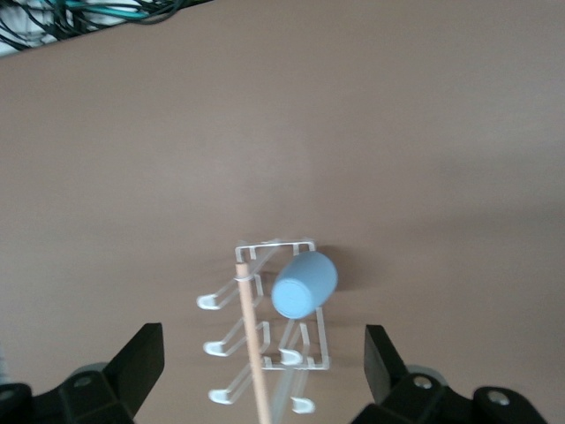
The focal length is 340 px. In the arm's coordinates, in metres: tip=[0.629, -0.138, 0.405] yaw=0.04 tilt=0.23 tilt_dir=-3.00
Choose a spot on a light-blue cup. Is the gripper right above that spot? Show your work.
Light-blue cup: at (306, 282)
Spot straight below the gripper: (336, 225)
Offset right in the picture ≈ -0.024 m
Offset up in the picture ≈ -0.049 m
Picture right, in the arm's axes = (cos(yaw), sin(yaw)) = (cos(0.04), sin(0.04)) = (0.999, 0.040)
Picture up, in the arm's axes = (-sin(yaw), cos(yaw)) = (-0.040, 0.999)
Move = offset right × picture right + offset up × picture up = -0.024 × (0.999, 0.040) + (-0.049) × (-0.040, 0.999) = (-0.022, -0.050) m
New position = tip + move = (0.629, -0.138) + (-0.022, -0.050) = (0.607, -0.188) m
Distance to move = √((-0.022)² + (-0.050)²) = 0.055 m
Lined up (within 0.02 m)? 0.055 ≥ 0.02, so no
